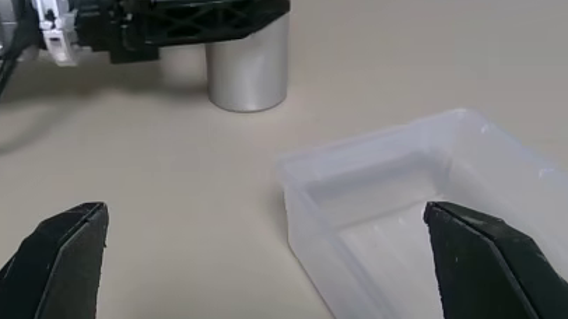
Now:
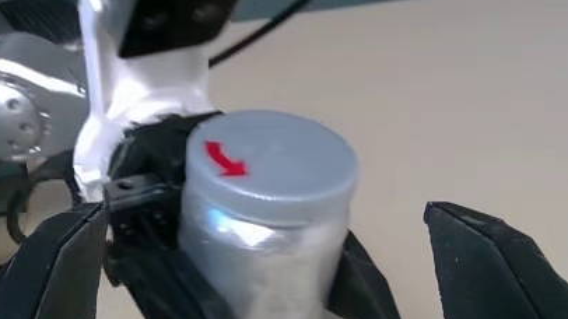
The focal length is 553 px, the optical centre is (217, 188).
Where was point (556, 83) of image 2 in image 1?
out of view
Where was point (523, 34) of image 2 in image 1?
out of view
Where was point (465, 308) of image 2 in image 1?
on the gripper
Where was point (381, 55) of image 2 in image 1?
out of view
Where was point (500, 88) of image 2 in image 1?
out of view
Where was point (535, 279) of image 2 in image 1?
on the gripper
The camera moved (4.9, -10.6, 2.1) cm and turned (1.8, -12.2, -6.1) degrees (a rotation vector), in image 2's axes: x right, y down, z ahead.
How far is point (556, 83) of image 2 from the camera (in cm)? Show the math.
Match in image 1: out of view, so can't triangulate
Depth: about 51.1 cm
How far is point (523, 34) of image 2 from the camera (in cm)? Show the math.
Match in image 1: out of view, so can't triangulate
Depth: about 61.2 cm
